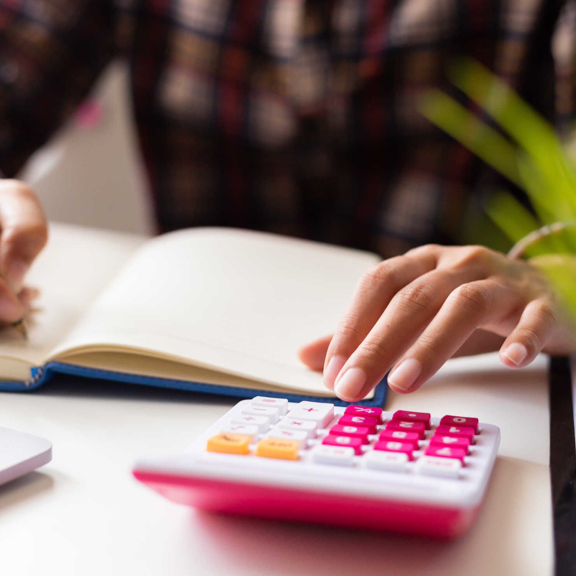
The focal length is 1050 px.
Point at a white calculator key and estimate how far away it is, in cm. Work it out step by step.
Location: (333, 454)
Endpoints: (310, 453), (354, 456)
Apparent span = √((354 - 310)² + (456 - 453)²) = 44 px
True span ≈ 1.5 cm
Depth = focal length · true span / apparent span = 1050 · 1.5 / 44 = 35.8 cm
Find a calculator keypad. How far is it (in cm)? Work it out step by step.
Location: (348, 436)
Endpoints: (208, 439), (472, 446)
Apparent span = √((472 - 208)² + (446 - 439)²) = 264 px
True span ≈ 9.2 cm
Depth = focal length · true span / apparent span = 1050 · 9.2 / 264 = 36.6 cm
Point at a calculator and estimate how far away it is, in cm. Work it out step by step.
Location: (335, 465)
Endpoints: (136, 462), (488, 471)
Apparent span = √((488 - 136)² + (471 - 462)²) = 352 px
True span ≈ 11.6 cm
Depth = focal length · true span / apparent span = 1050 · 11.6 / 352 = 34.6 cm
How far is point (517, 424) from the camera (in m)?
0.431
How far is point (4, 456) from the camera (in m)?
0.383
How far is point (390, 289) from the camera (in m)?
0.450
